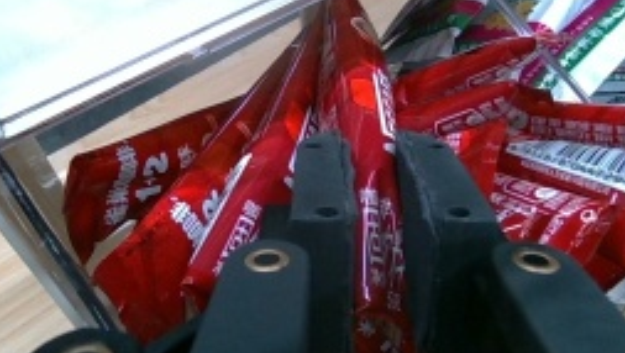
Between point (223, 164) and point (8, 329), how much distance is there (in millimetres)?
307

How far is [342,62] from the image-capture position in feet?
0.410

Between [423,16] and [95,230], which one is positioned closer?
[95,230]

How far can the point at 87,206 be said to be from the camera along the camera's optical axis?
0.364ft

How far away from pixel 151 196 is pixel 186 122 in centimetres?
1.9

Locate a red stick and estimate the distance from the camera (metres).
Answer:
(366, 156), 0.096 metres

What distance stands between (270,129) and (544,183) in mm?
64

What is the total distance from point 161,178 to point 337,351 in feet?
0.181

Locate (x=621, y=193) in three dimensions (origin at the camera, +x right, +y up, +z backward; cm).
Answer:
(6.5, -0.4, -11.2)

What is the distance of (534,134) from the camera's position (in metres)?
0.139

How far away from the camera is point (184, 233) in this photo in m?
0.087

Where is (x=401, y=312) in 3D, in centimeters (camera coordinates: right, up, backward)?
(1.4, -2.1, -8.3)

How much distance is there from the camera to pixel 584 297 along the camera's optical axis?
61 millimetres

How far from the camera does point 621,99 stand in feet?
0.547

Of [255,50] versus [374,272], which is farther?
[255,50]

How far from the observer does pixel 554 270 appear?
66 mm

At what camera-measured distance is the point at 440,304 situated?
0.075 metres

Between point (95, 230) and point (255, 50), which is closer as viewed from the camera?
point (95, 230)
